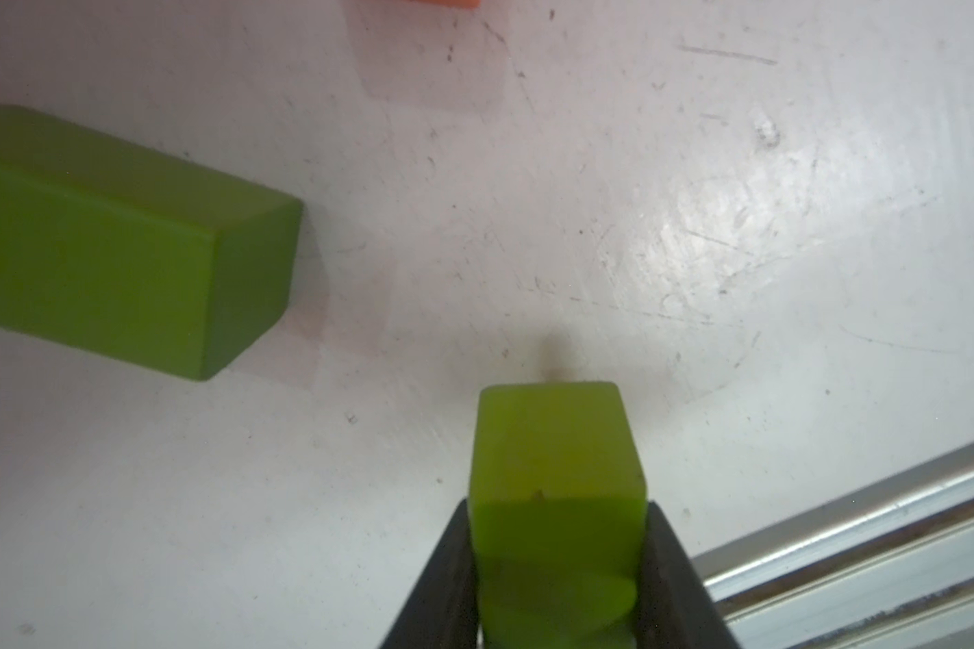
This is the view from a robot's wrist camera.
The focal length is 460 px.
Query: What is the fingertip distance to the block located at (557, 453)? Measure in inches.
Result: Measured from the fingertips, the block located at (557, 453) is 0.9 in away.
